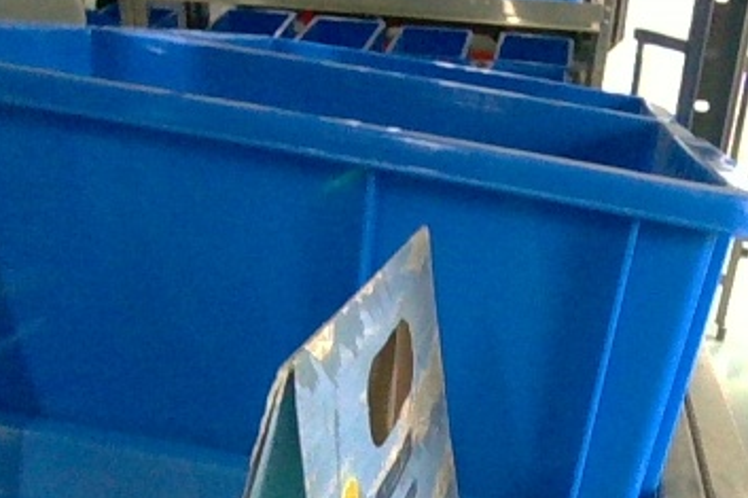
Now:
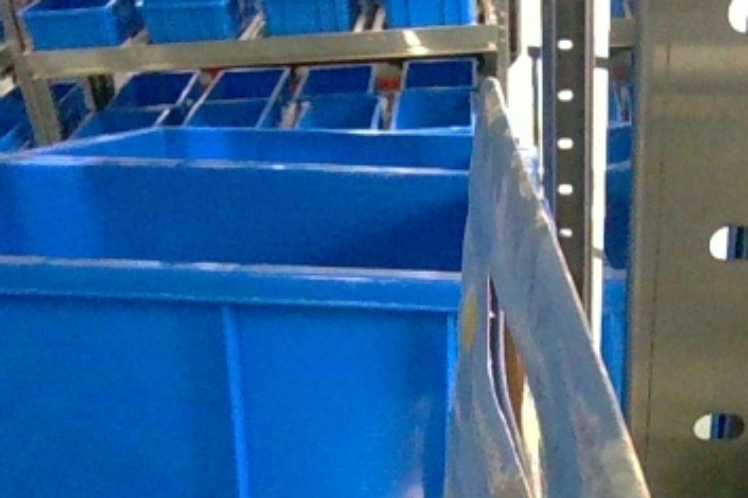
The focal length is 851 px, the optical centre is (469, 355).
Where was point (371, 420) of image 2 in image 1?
[513, 332]
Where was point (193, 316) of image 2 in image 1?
[330, 180]
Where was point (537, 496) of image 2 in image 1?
moved
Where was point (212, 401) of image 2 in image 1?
[333, 284]
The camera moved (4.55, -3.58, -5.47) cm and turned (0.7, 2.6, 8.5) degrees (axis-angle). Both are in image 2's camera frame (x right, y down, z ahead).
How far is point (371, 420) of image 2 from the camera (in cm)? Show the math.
Same point in image 1: (513, 332)
Lens distortion: small
Without the rotation = (513, 332) rotated by (-0.7, -2.6, -8.5) degrees = (471, 339)
Shift in x = 471 - 371 = 100 px
Pixels from centre = 471 - 469 = 2 px
Depth = (focal length · move right - pixels from centre · move ahead) / shift = (851 · 4.55 - 2 · (-5.47)) / 100 = (3872.05 - (-10.94)) / 100 = 3882.99 / 100 = 38.8 cm
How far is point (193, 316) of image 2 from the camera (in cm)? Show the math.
Same point in image 1: (330, 180)
Lens distortion: small
Without the rotation = (330, 180) rotated by (-0.7, -2.6, -8.5) degrees = (267, 215)
Shift in y = 215 - 316 = -101 px
Pixels from centre = 215 - 355 = -140 px
Depth = (focal length · move down - pixels from centre · move ahead) / shift = (851 · (-3.58) - (-140) · (-5.47)) / (-101) = (-3046.58 - 765.8) / (-101) = -3812.38 / (-101) = 37.7 cm
